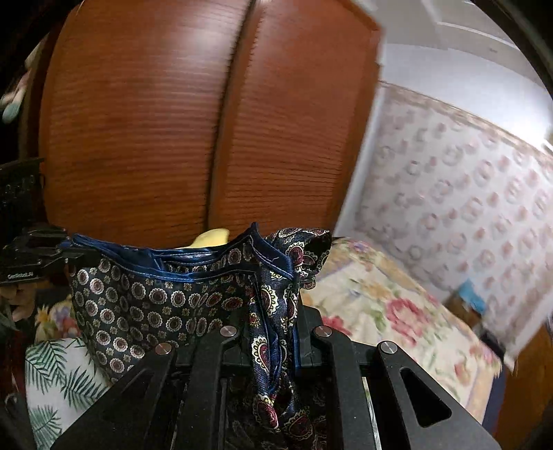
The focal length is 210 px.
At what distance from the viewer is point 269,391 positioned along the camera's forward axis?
65mm

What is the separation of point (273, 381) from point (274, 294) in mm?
39

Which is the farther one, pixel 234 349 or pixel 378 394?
pixel 234 349

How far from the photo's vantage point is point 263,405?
0.198ft

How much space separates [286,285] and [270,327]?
24mm

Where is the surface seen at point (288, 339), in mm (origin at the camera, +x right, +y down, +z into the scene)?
(6, 40, 77)

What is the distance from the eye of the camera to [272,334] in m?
0.080

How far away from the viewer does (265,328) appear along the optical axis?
82 millimetres

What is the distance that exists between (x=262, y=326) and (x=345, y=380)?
42 millimetres

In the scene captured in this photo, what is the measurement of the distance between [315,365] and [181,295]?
12.9cm

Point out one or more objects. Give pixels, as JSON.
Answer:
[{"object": "slatted wooden wardrobe", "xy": [207, 138]}]

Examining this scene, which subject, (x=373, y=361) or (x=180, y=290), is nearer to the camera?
(x=373, y=361)

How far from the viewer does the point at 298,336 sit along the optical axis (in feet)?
0.246

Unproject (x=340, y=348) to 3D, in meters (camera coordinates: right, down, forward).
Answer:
(0.023, 0.037, 0.063)

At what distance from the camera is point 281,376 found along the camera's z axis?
70mm

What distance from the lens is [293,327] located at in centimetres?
8.0

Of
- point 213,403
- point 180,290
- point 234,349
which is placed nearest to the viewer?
point 213,403

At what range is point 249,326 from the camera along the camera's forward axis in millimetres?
81
